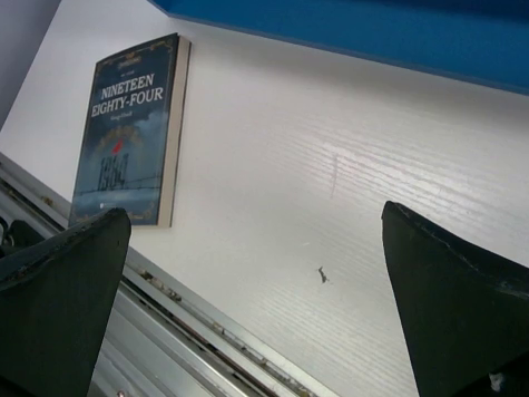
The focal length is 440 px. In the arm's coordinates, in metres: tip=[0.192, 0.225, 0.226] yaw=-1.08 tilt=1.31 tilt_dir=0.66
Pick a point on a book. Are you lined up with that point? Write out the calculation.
Book: pixel (127, 170)
Going straight down, the gripper lands at: (412, 278)
Offset right in the image ≈ -0.269 m
Offset up in the image ≈ 0.126 m
Image right, in the arm's axes = (cos(yaw), sin(yaw)) = (cos(-1.08), sin(-1.08)) = (0.471, -0.882)
Image up, in the arm's axes = (-sin(yaw), cos(yaw)) = (0.882, 0.471)
Move = offset right * image right + offset up * image up = -0.269 * (0.471, -0.882) + 0.126 * (0.882, 0.471) = (-0.016, 0.297) m
Goal = tip + move = (0.192, 0.225) + (-0.016, 0.297) = (0.176, 0.522) m
Distance to move = sqrt((-0.016)^2 + 0.297^2) = 0.297 m
Lined up (within 0.02 m)? 0.297 >= 0.02, so no
